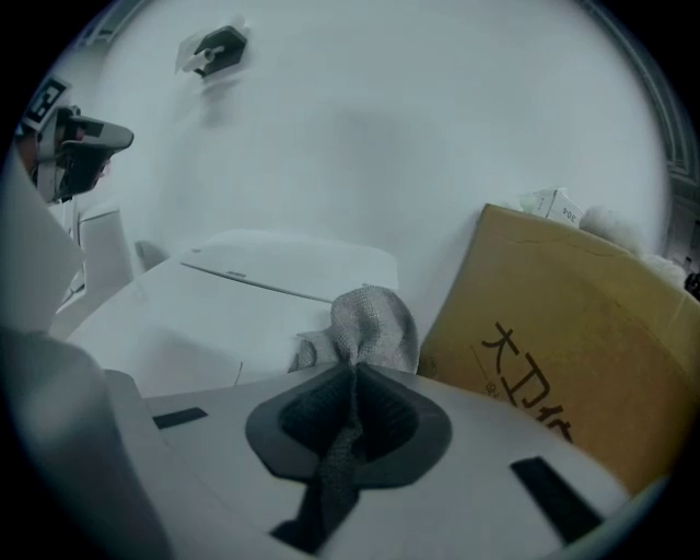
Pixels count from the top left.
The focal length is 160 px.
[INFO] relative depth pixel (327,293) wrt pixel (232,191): -0.20 meters
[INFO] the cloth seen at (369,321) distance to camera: 0.12 meters
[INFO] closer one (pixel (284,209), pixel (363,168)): pixel (363,168)
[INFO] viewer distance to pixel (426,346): 0.58 meters
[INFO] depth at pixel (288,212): 0.42 meters
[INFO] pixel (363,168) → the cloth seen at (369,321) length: 0.37 meters
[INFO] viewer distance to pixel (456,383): 0.33 meters
